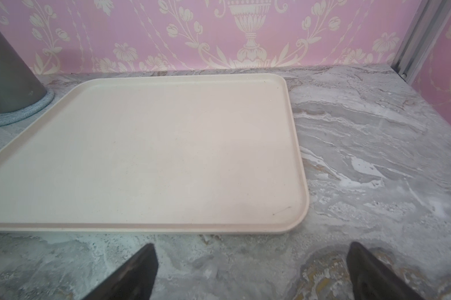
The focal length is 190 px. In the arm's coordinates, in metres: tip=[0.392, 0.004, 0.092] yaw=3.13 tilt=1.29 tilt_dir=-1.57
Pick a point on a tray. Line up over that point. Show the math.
Tray: pixel (169, 154)
Where the gripper would land: (253, 294)
Gap right in the picture: about -0.104 m
Gap up in the picture: about 0.139 m
Picture right, in the arm's axes = (cos(yaw), sin(yaw)) = (cos(3.13), sin(3.13)) = (-1.000, 0.012)
Picture up, in the arm's axes = (-sin(yaw), cos(yaw)) = (-0.012, -1.000)
Move = gap right * picture right + gap up * picture up = -0.104 * (-1.000, 0.012) + 0.139 * (-0.012, -1.000) = (0.102, -0.140) m
New position = tip + move = (0.392, 0.004) + (0.102, -0.140) = (0.494, -0.136) m
Length of the move = sqrt(0.102^2 + (-0.140)^2) = 0.173 m
Lined up before moving (within 0.02 m)? 0.173 >= 0.02, so no
